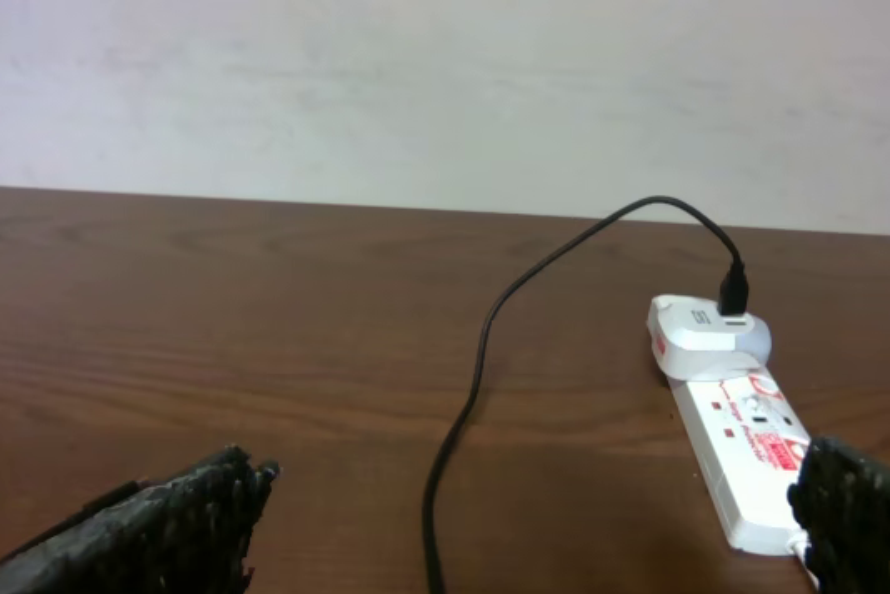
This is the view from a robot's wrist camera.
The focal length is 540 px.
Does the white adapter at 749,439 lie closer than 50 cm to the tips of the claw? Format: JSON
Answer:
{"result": true}
